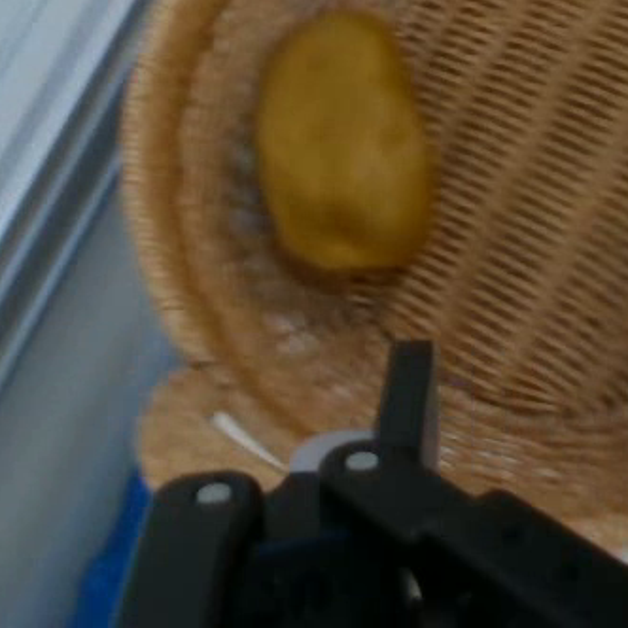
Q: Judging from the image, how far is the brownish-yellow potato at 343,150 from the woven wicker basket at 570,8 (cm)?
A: Looks like 11.5cm.
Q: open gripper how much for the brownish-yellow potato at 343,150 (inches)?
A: Something like 2.1in.
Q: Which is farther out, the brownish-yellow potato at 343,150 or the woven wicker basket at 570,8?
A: It's the woven wicker basket.
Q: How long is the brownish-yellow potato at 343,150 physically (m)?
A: Approximately 0.087m.
